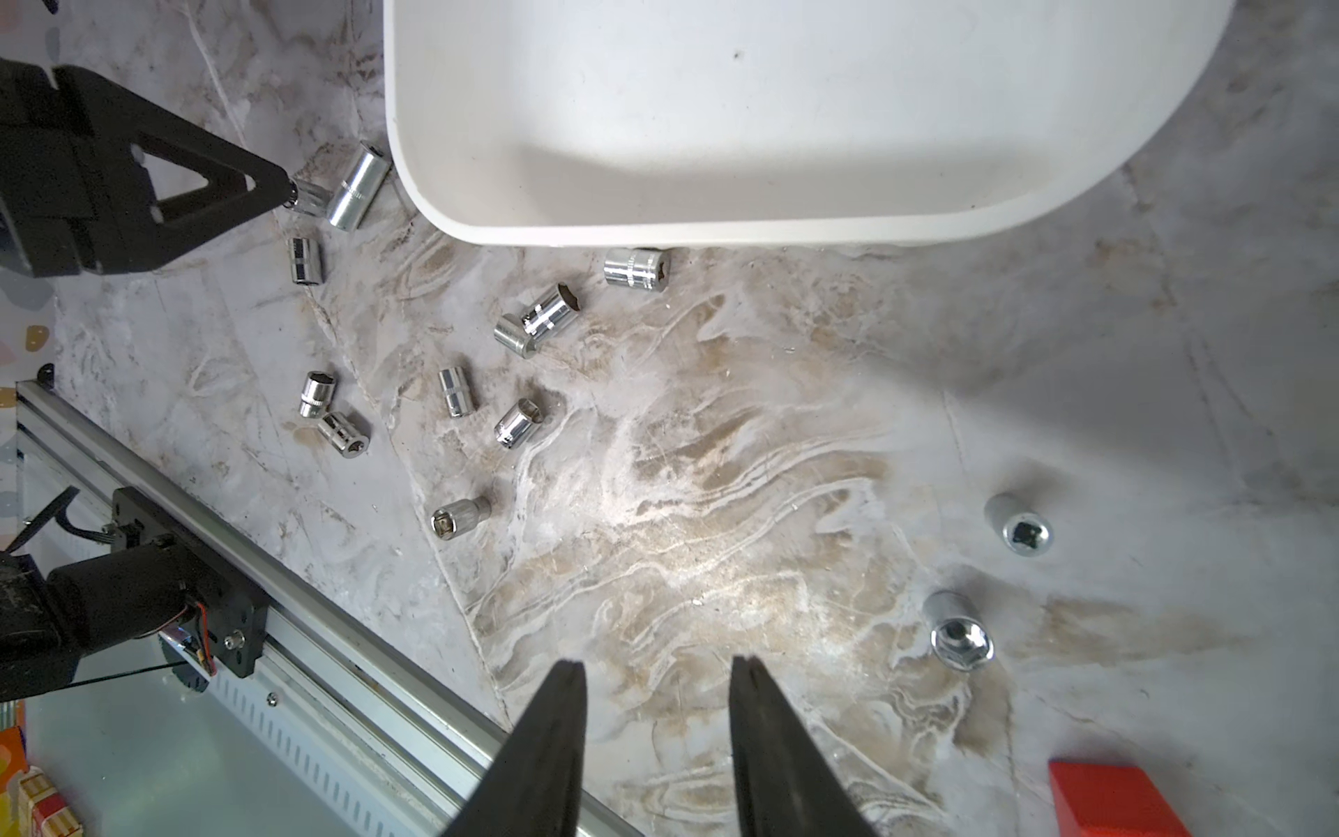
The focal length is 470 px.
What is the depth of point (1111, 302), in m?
0.159
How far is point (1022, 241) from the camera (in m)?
0.166
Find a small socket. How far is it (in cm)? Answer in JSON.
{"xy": [337, 428], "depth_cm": 28.7}
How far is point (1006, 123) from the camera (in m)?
0.162
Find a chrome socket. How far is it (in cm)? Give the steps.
Position in the image: (523, 416)
Endpoints: (499, 442), (536, 405)
Size in the image = sqrt((536 - 499)^2 + (442 - 405)^2) = 52 px
Physical size ≈ 2.5 cm
Depth = focal length * physical size / size in the image = 470 * 2.5 / 52 = 22.6 cm
